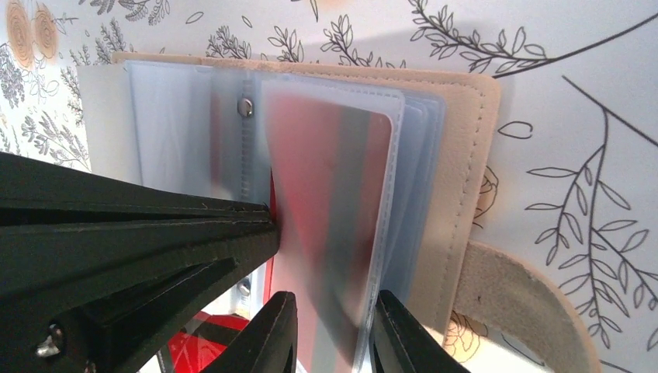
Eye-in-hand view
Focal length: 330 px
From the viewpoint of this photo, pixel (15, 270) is 6.4 centimeters away.
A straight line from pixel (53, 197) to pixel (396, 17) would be 9.6 centimeters long.
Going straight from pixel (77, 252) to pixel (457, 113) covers 9.3 centimeters.
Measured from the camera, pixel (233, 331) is 15.2 centimeters away.
